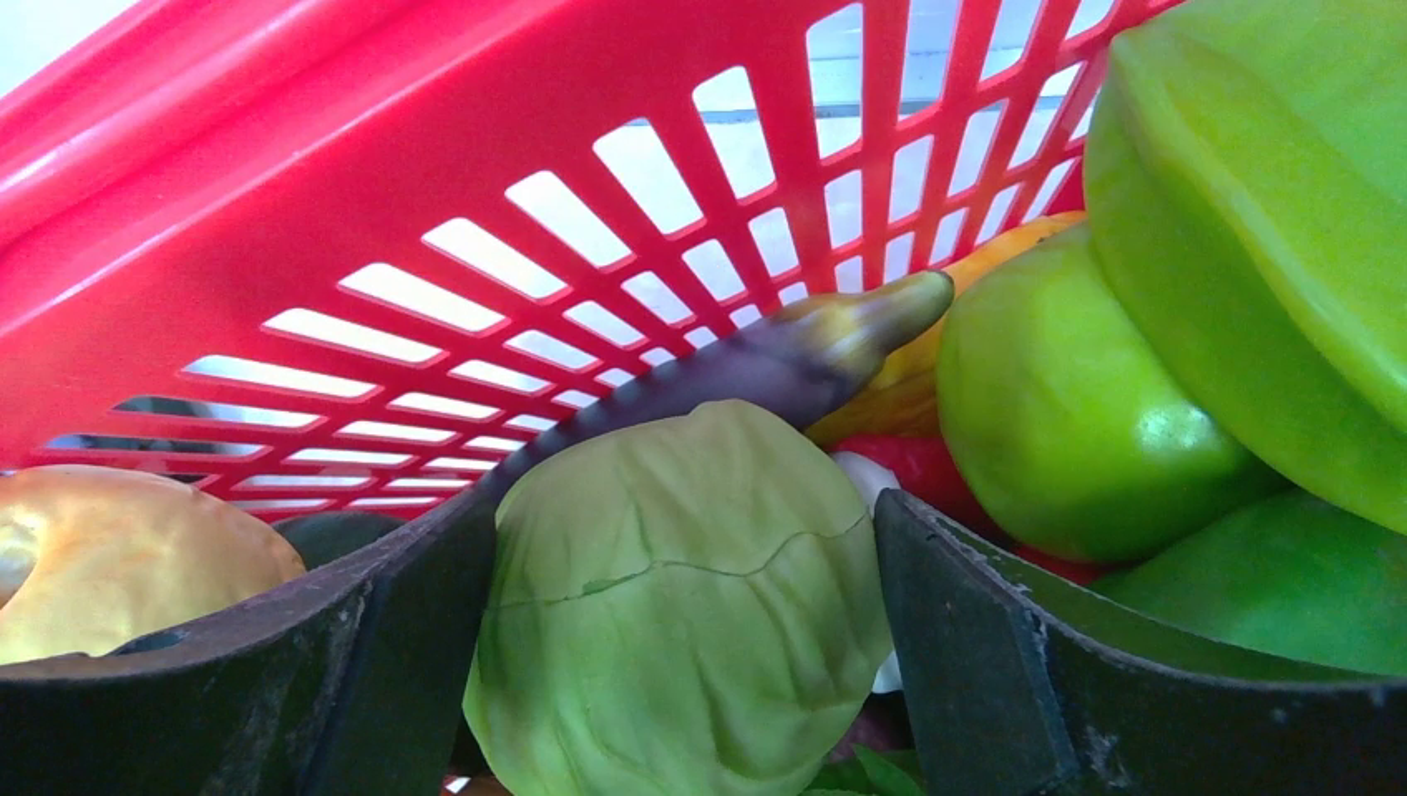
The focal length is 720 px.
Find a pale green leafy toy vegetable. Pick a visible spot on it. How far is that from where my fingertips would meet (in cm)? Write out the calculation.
Where the fingertips would meet: pixel (684, 502), depth ≈ 14.9 cm
Pale green leafy toy vegetable: pixel (681, 649), depth ≈ 11.8 cm
Forward = object depth − fingertip depth = 11.8 − 14.9 = -3.1 cm
Right of the fingertips ≈ 0.0 cm
Down from the fingertips ≈ 2.0 cm
Straight-line distance = √(forward² + right² + down²) = √((-3.1)² + 0.0² + 2.0²) = 3.7 cm
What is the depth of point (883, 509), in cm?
14.2
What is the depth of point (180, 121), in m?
0.077
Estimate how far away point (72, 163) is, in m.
0.078
